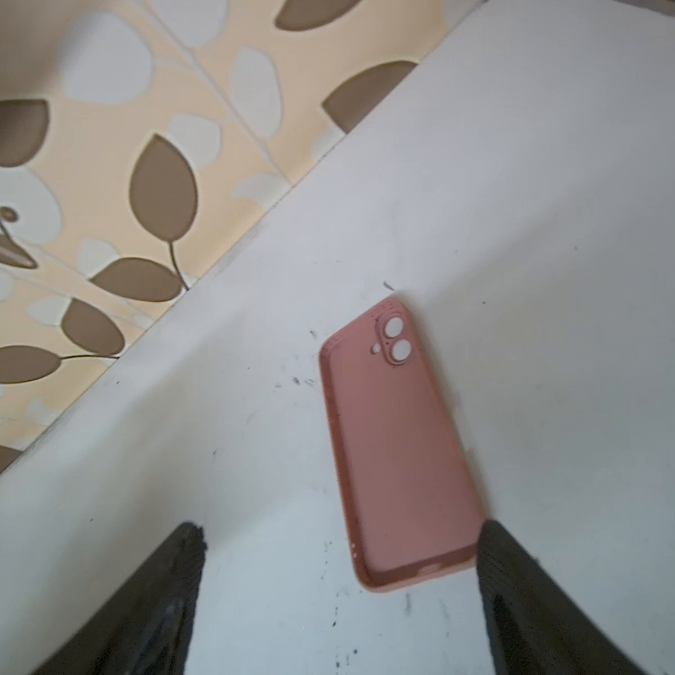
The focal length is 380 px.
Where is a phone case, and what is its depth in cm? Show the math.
Position in the image: (412, 504)
Opposite edges: (356, 319), (429, 577)
Apparent span = sqrt((429 - 356)^2 + (577 - 319)^2) = 268 px
Physical span: about 15.3 cm
Distance from the camera = focal length * physical span / apparent span = 380 * 15.3 / 268 = 21.7 cm
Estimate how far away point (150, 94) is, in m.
0.36
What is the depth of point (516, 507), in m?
0.18
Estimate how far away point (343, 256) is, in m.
0.32
